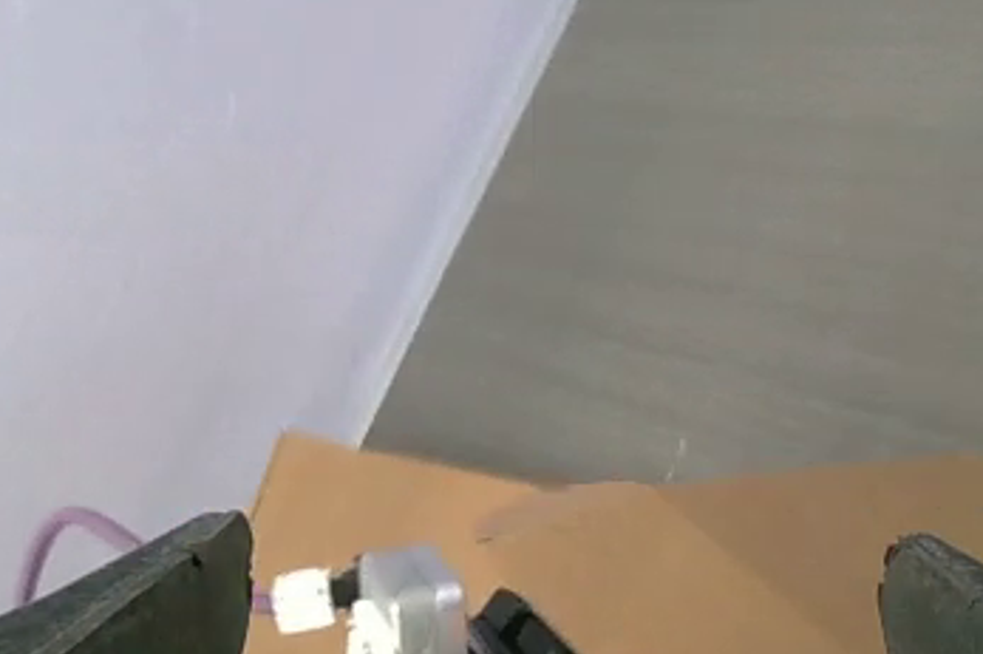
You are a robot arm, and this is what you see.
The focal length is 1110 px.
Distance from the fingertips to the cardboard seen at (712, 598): 16cm.
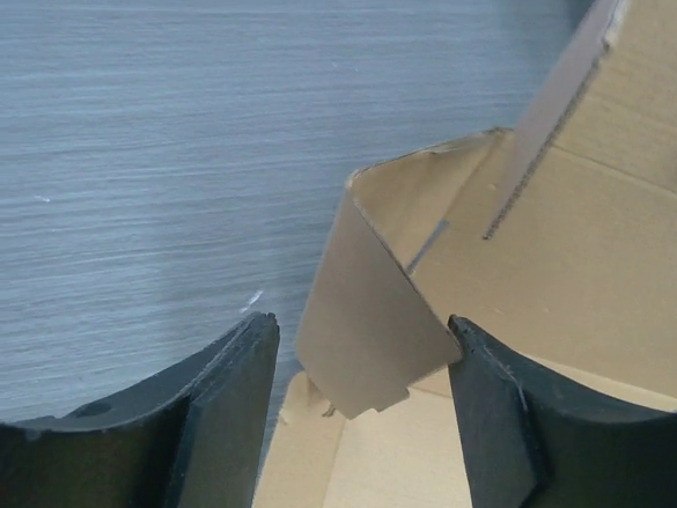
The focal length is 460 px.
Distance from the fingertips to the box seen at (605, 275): 13cm.
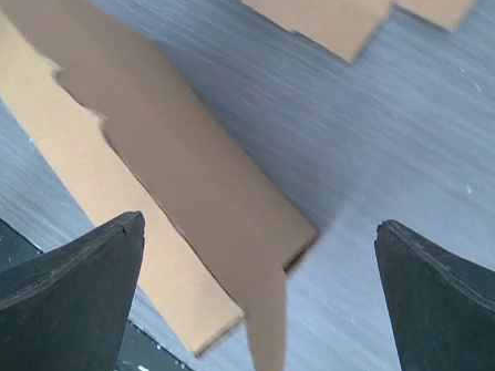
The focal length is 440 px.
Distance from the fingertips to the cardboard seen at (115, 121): 10cm.
